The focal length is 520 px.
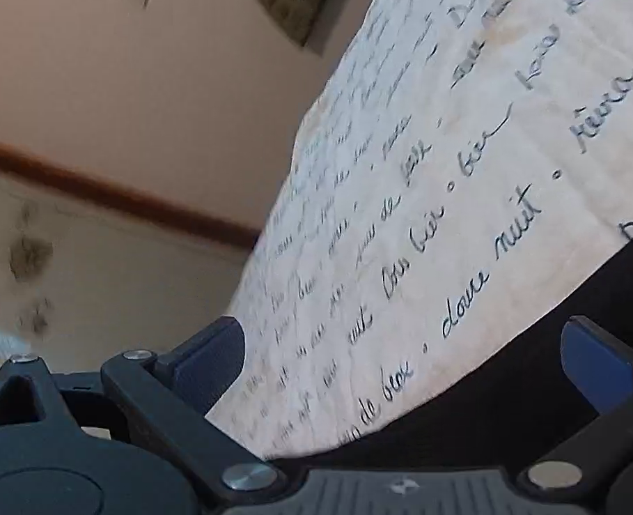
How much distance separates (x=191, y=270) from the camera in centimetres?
178.0

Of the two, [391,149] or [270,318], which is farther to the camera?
[270,318]

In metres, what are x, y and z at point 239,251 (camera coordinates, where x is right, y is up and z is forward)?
(-0.289, 0.021, 1.946)

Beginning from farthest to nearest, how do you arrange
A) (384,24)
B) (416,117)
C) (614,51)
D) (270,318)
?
(270,318) → (384,24) → (416,117) → (614,51)

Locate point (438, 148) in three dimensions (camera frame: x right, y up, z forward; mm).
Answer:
(73, 66, 303)

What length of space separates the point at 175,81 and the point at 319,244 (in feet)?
4.354

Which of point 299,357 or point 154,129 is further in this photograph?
point 154,129

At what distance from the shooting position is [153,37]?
150.4 cm

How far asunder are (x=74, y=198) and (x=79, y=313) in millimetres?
523

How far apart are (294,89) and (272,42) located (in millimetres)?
182

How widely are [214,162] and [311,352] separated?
1479 mm

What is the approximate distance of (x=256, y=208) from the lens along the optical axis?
1.984 metres

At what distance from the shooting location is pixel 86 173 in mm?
1899

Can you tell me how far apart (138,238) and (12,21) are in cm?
90.6

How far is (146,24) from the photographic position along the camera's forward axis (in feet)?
4.832

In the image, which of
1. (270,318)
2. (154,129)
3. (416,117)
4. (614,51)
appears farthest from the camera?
(154,129)

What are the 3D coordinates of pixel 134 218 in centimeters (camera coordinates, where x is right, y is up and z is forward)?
(-67.6, 13.0, 183.0)

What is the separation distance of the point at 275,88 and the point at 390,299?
143.6 cm

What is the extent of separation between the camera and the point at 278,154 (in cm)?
182.2

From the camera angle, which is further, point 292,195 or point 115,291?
point 115,291

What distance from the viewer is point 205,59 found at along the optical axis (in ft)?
5.108

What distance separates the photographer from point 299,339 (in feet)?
1.702

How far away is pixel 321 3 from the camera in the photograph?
139.6 centimetres
